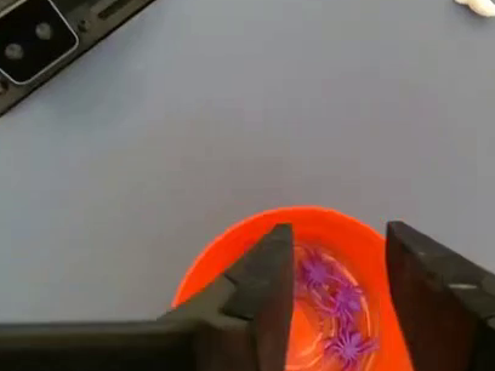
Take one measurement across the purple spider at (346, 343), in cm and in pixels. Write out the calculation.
Actual size ≈ 1.7 cm
Edges: (337, 334), (360, 357)
Apparent size = √((360 − 337)² + (357 − 334)²) = 33 px
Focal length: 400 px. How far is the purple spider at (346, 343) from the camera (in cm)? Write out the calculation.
Depth = focal length × actual size ÷ apparent size = 400 × 1.7 ÷ 33 = 20.6 cm
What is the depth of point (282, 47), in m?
0.255
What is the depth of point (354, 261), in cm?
21.1
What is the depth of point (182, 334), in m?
0.035
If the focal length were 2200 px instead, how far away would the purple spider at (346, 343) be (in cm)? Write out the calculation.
Depth = focal length × actual size ÷ apparent size = 2200 × 1.7 ÷ 33 = 113.3 cm
